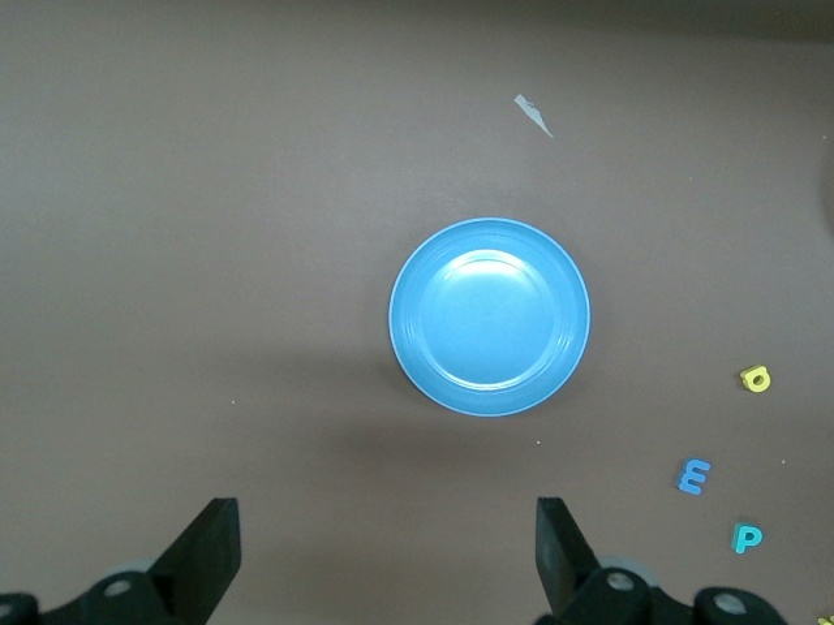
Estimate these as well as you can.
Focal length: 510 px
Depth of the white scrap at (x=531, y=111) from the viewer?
504 mm
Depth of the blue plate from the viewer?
516 mm
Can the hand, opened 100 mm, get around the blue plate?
No
